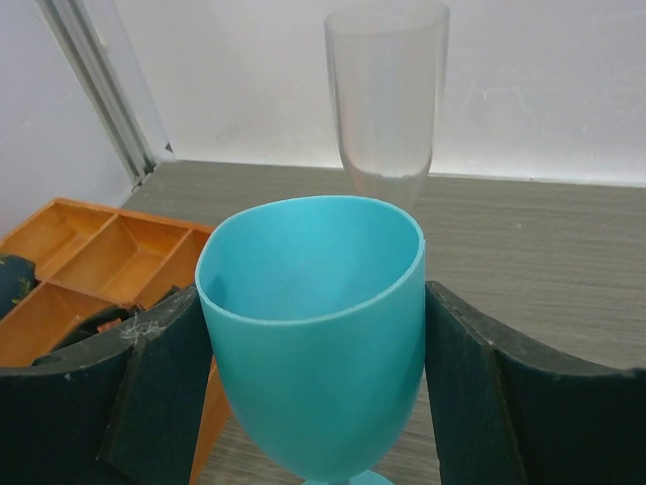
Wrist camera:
i need the depth for the surface at [252, 282]
(Unit: inches) -> 5.9 inches.
what depth is the surface at [282, 274] at
(Unit: inches) -> 6.1 inches.
Where along the depth axis is the surface at [576, 101], counting from the camera? (Unit: inches) -> 14.6 inches.
